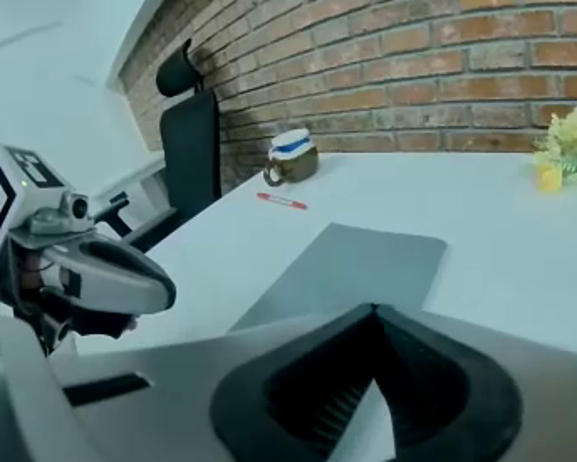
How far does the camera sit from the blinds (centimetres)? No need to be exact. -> I'd need a view that shows the blinds, and this one doesn't.
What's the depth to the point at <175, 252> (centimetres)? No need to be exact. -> roughly 46 cm
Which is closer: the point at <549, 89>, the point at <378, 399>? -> the point at <378, 399>
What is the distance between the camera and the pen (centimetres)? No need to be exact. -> roughly 45 cm
